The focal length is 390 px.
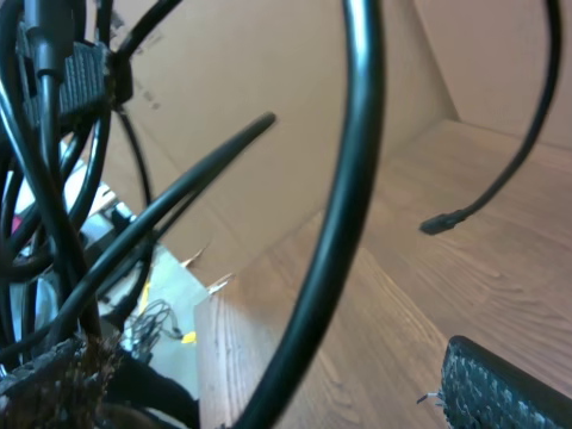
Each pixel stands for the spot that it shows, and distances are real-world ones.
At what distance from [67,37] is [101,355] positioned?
104 mm

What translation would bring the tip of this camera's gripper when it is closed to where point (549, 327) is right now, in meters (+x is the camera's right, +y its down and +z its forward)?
(0.325, 0.103, 0.380)

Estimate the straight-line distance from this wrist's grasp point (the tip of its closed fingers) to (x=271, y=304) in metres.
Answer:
0.748

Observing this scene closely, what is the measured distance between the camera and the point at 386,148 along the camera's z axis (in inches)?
39.04

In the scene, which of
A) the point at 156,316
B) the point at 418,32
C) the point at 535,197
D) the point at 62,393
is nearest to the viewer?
the point at 62,393

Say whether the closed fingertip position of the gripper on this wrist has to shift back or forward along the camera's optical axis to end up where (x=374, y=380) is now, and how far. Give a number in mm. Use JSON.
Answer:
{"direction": "forward", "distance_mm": 462}

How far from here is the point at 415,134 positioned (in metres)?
0.995

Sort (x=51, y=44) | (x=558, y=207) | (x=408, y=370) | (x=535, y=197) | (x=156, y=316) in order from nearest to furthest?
(x=51, y=44), (x=408, y=370), (x=558, y=207), (x=535, y=197), (x=156, y=316)

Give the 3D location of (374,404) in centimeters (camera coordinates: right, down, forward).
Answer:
(12.1, 26.0, 53.0)

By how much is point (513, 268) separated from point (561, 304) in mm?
84

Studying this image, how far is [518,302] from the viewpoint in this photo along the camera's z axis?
0.520 metres

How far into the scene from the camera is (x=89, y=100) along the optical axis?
0.424 ft

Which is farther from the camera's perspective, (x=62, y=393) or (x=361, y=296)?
(x=361, y=296)

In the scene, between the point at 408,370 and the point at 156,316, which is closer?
the point at 408,370

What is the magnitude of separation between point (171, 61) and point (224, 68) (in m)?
0.110

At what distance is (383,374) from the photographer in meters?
0.556

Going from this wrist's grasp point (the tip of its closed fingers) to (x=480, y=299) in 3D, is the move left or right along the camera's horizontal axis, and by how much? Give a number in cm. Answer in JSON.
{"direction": "right", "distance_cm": 28.0}

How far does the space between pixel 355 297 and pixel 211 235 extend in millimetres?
416

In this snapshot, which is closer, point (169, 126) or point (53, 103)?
point (53, 103)

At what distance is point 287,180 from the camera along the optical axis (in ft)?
3.133

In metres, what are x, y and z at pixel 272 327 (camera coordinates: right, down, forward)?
(-0.027, 0.224, 0.771)

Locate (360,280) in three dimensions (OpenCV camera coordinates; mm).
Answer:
(138, 123, 722)

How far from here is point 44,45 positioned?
0.123 meters

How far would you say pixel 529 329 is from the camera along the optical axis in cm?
48.6

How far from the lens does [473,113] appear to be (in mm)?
863

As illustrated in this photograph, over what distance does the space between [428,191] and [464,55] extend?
0.277m

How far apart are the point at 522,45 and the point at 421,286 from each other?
41.9 cm
